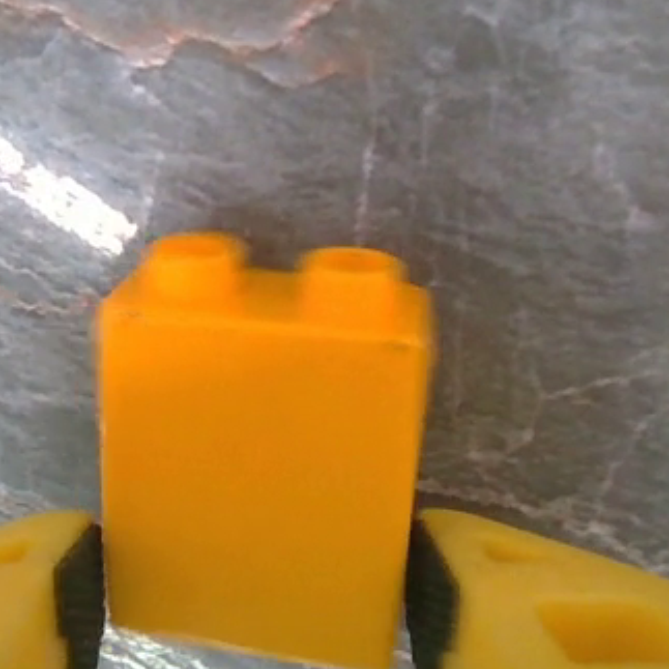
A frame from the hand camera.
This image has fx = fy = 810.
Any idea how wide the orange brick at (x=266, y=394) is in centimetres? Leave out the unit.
3.1
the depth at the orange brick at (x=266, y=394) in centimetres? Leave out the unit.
7.8
